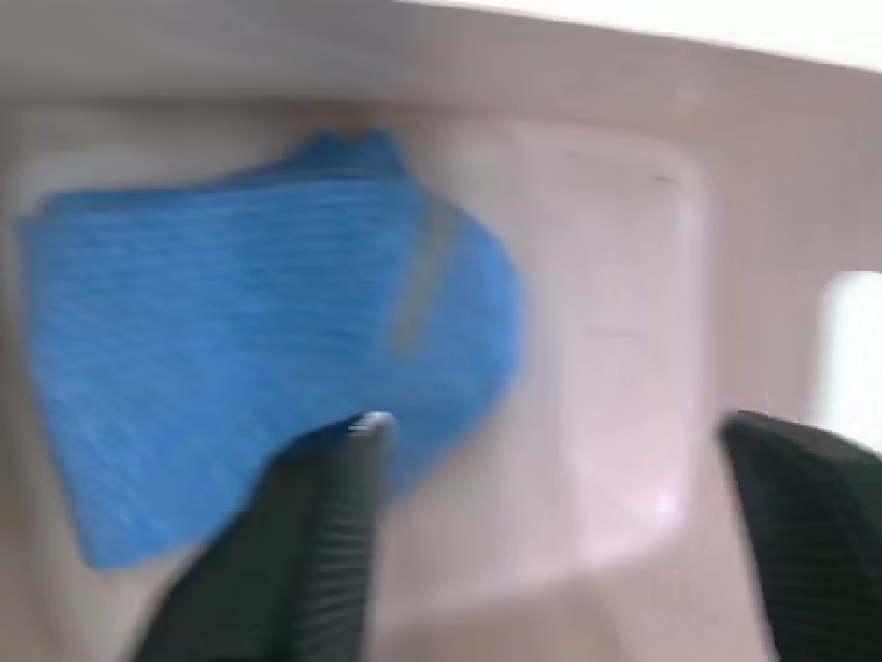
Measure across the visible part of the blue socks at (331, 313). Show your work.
Actual span ≈ 11.2 cm
Opposite edges: (38, 395), (511, 264)
Span in the image = √((511 - 38)² + (395 - 264)²) = 491 px
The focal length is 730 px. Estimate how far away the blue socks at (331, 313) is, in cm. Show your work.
Depth = focal length × actual span / span in the image = 730 × 11.2 / 491 = 16.7 cm
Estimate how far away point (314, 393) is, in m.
0.170
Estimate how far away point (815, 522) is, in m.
0.075
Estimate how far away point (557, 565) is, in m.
0.241
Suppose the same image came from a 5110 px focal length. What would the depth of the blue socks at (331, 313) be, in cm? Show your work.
Depth = focal length × actual span / span in the image = 5110 × 11.2 / 491 = 116.6 cm
